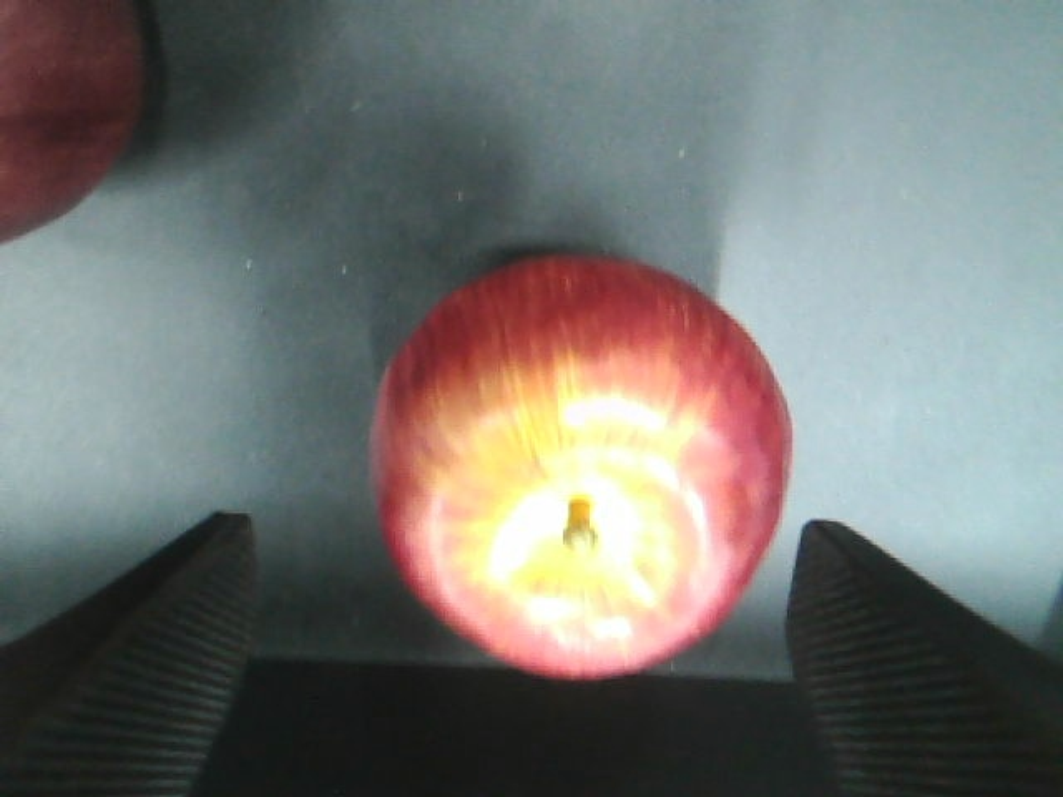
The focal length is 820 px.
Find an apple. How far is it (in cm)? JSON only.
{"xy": [582, 444], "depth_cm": 13.1}
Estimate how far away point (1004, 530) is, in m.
0.22
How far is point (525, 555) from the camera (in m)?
0.14
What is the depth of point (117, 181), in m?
0.18
